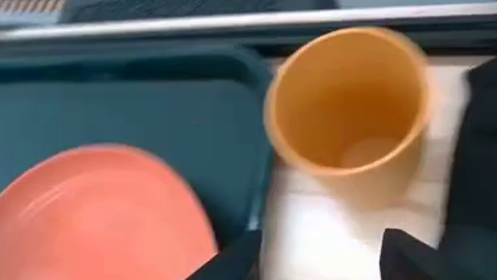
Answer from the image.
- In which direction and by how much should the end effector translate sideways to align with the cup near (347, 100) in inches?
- right 1.2 inches
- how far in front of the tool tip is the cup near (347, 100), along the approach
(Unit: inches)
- 7.1 inches
